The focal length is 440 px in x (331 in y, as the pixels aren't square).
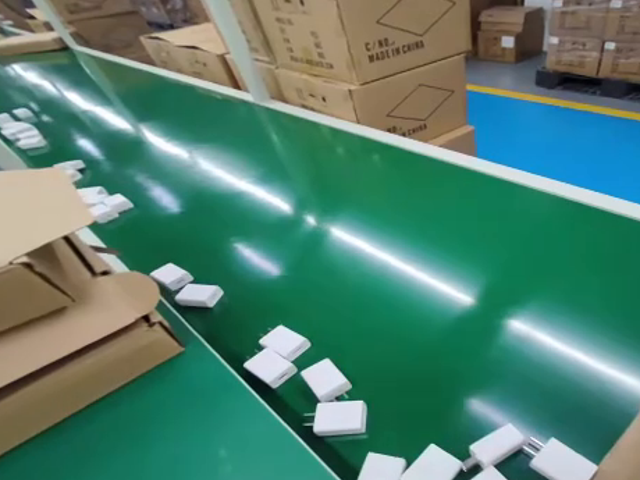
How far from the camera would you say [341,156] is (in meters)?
1.319

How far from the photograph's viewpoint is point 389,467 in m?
0.395

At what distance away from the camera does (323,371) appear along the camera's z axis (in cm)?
50.3

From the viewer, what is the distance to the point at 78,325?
1.524 feet

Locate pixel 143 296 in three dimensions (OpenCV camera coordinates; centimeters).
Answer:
(-16.7, 7.4, 49.7)

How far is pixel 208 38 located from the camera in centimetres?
170.4

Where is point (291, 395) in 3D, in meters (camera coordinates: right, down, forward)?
(-0.028, 0.232, 0.520)

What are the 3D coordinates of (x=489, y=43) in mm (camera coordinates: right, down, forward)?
(1175, -1814, 2917)

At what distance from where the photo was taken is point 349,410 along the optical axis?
0.457 metres

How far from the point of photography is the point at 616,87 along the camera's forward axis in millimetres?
2160

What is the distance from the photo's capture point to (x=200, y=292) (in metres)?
0.690

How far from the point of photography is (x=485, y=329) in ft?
4.992
